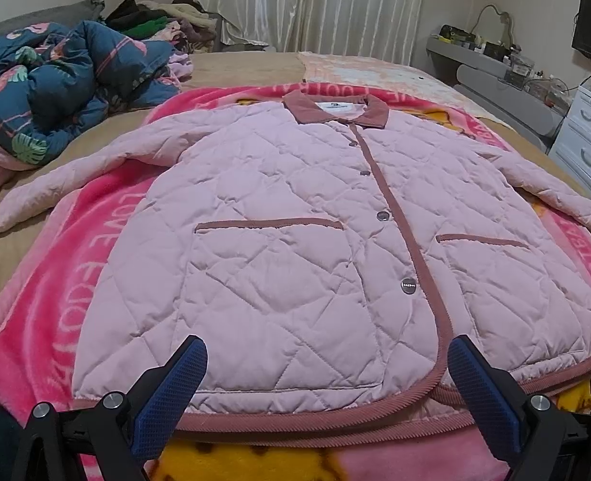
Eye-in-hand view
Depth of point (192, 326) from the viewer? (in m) about 0.201 m
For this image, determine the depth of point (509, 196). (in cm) about 37.7 cm
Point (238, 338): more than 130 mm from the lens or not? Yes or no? yes
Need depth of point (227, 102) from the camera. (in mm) about 660 mm
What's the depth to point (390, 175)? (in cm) about 38.9 cm
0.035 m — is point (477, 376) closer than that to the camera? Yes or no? no
